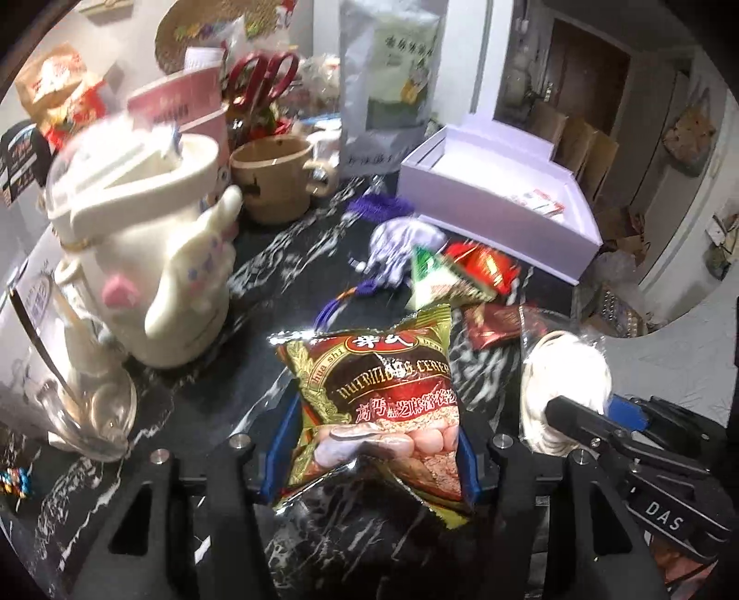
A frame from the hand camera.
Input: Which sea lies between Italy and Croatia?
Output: The Adriatic Sea lies between Italy and Croatia.
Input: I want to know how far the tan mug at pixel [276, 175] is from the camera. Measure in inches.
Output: around 9 in
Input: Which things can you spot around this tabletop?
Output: There are snack packets, a brown mug, a white character-shaped container, a lilac box, red-handled scissors, a bundled white cord and a black gripper.
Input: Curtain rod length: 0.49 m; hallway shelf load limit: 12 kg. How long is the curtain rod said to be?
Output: 0.49 m.
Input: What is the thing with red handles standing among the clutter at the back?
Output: A pair of scissors.
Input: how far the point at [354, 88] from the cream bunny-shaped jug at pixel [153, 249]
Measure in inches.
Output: around 11 in
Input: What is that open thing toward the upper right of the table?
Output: It is a shallow lilac box with a small packet inside.
